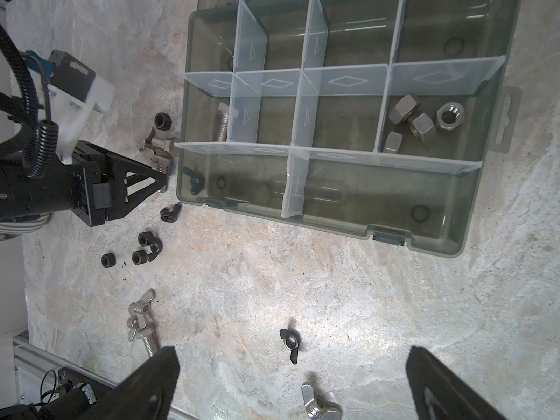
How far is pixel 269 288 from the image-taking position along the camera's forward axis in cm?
29.7

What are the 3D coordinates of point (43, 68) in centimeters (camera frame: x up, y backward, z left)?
(11.5, -22.4, 20.5)

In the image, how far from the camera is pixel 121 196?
0.30 meters

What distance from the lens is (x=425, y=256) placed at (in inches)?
8.78

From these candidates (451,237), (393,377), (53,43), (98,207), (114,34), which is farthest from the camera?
(53,43)

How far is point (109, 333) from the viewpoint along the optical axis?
1.441ft

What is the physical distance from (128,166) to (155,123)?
0.335 feet

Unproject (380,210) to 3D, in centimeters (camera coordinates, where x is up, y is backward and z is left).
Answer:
(-0.2, -23.9, -10.5)

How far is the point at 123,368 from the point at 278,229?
397mm

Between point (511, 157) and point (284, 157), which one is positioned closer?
point (511, 157)

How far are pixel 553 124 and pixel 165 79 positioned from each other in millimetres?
444

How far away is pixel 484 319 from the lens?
7.96 inches

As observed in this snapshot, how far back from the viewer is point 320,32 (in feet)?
0.78

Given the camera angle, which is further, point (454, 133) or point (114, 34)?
point (114, 34)

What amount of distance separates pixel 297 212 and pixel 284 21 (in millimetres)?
197

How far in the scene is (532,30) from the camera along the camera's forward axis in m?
0.19

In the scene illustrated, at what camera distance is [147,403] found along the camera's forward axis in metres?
0.07

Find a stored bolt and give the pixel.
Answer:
(224, 127)
